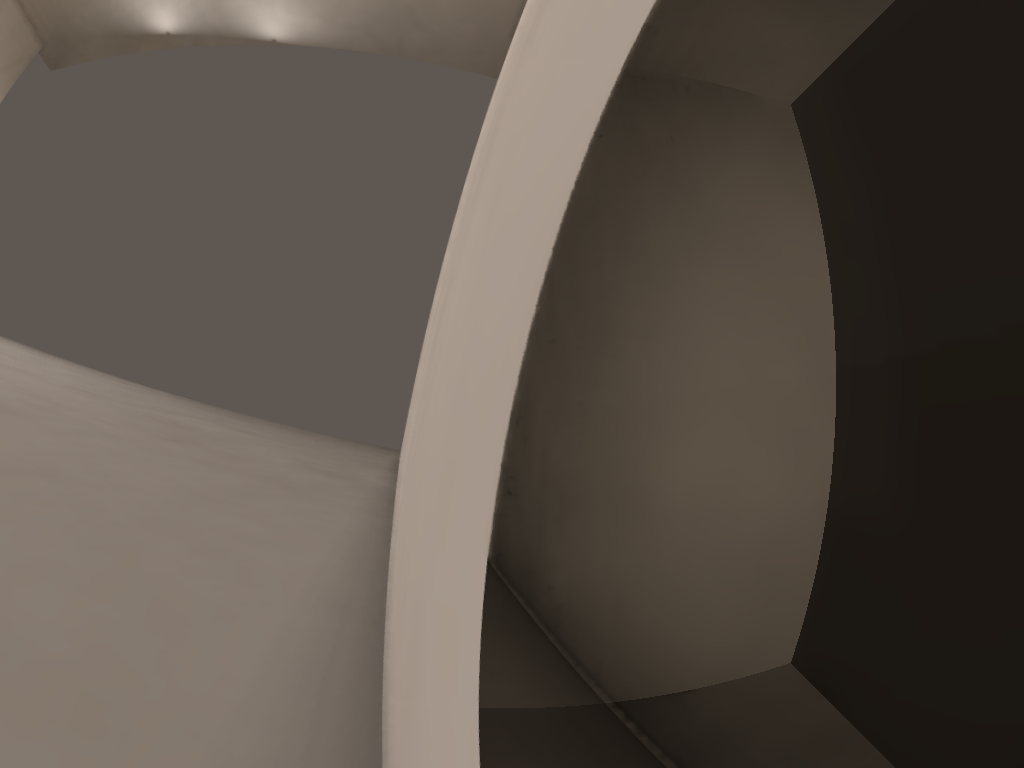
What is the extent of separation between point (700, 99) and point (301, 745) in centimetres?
26.6

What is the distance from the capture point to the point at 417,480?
85mm

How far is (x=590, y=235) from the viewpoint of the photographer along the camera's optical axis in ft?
0.810

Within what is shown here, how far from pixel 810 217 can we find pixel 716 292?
0.139 feet

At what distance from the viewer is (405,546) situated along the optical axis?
8.7 cm

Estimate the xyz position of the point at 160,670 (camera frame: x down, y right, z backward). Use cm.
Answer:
(8.3, -10.2, -6.7)

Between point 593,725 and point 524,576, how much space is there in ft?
0.431

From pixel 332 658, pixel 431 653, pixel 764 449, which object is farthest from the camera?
pixel 332 658

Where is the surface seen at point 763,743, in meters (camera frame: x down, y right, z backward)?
(0.082, 0.058, -0.056)

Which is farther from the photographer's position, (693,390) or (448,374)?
(693,390)

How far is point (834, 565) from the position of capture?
0.199 feet

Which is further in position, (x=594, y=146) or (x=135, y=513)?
(x=594, y=146)

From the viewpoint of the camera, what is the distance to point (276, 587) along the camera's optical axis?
0.520 feet

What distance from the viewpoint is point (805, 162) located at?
84 mm

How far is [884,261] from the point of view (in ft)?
0.198

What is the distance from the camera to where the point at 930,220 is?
0.048 meters

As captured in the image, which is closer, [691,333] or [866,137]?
[866,137]

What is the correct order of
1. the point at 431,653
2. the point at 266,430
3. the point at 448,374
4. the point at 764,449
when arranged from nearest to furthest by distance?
the point at 431,653, the point at 448,374, the point at 764,449, the point at 266,430

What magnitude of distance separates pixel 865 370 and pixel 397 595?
0.386 ft

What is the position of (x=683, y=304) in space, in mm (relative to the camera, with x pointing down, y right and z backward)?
(-29, 62, -138)

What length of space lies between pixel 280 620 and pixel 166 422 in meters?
0.790

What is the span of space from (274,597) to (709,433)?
188 millimetres

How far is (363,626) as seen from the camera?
0.148m
